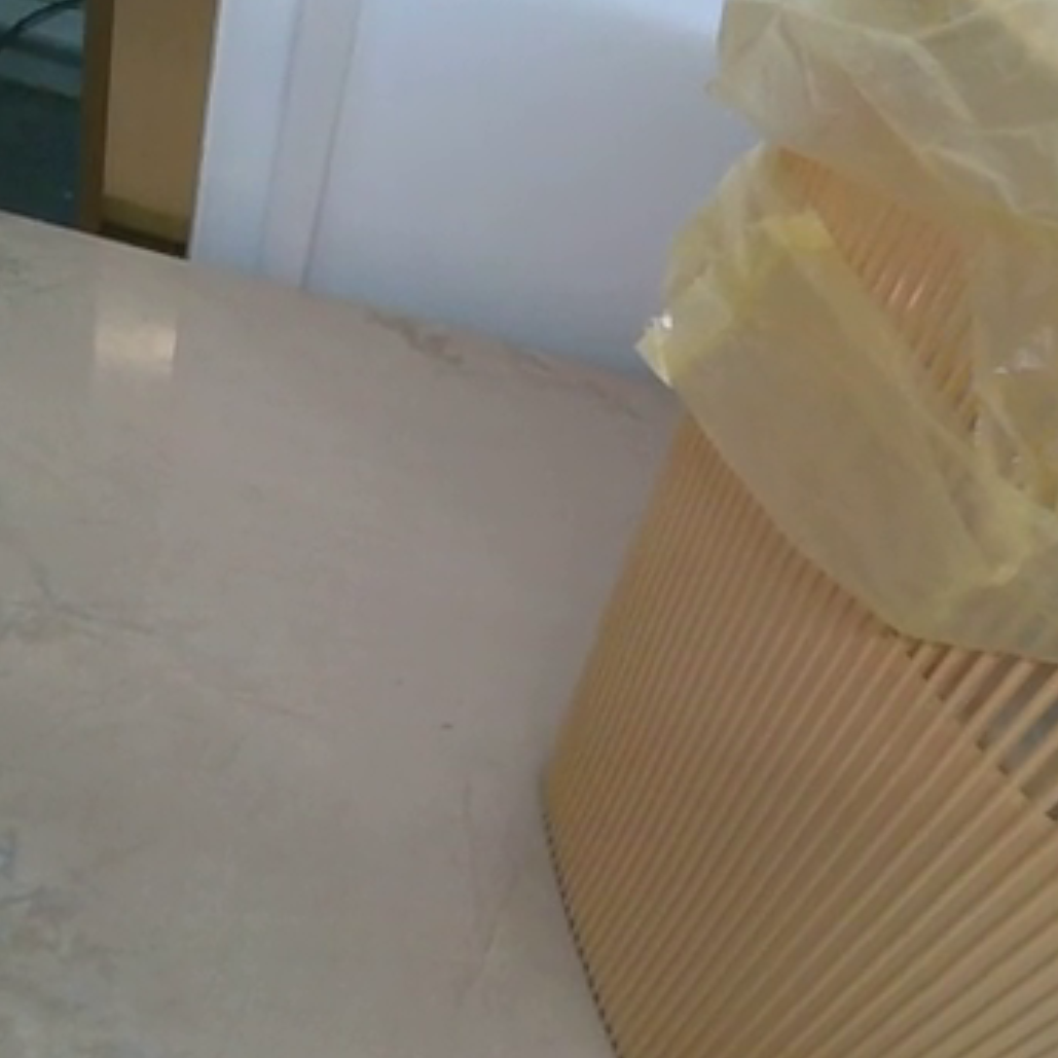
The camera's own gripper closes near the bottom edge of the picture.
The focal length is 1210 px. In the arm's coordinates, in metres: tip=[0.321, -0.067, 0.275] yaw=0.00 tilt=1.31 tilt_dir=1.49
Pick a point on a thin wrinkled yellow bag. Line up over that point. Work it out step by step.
Thin wrinkled yellow bag: pixel (1022, 303)
Going straight down, the gripper lands: below the image
Offset right in the image ≈ 0.070 m
Offset up in the image ≈ 0.110 m
Image right, in the arm's axes = (cos(yaw), sin(yaw)) = (cos(0.00), sin(0.00)) = (1.000, 0.000)
Image up, in the arm's axes = (-sin(yaw), cos(yaw)) = (0.000, 1.000)
Move = offset right * image right + offset up * image up = 0.070 * (1.000, 0.000) + 0.110 * (0.000, 1.000) = (0.070, 0.110) m
Target = tip + move = (0.321, -0.067) + (0.070, 0.110) = (0.391, 0.043) m
Distance to move = sqrt(0.070^2 + 0.110^2) = 0.130 m
Already lined up (within 0.02 m)? 0.130 >= 0.02, so no
